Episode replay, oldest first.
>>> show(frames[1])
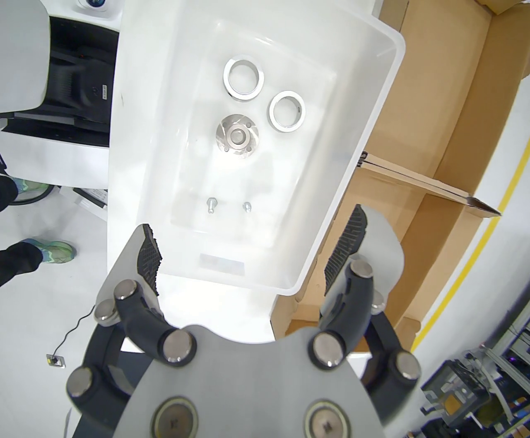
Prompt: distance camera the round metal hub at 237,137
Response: Looks like 251 millimetres.

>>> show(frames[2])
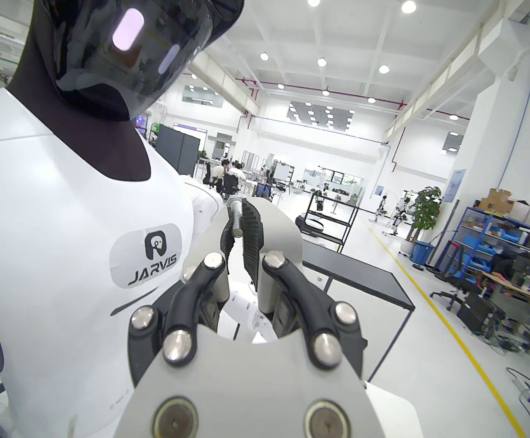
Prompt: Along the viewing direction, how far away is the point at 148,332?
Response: 65 millimetres from the camera.

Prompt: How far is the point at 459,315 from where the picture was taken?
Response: Close to 2606 millimetres.

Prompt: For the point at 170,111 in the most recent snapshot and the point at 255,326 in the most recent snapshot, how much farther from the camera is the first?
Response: Estimated 6169 millimetres.

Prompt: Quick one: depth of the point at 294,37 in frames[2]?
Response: 4432 millimetres from the camera.

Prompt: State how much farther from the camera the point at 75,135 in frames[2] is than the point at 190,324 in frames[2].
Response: Approximately 133 millimetres.

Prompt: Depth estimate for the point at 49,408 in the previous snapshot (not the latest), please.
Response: Its depth is about 1361 millimetres.

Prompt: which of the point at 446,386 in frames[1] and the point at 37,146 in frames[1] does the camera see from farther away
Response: The point at 446,386 in frames[1] is farther.

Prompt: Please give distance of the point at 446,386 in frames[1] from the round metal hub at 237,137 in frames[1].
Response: 3237 millimetres

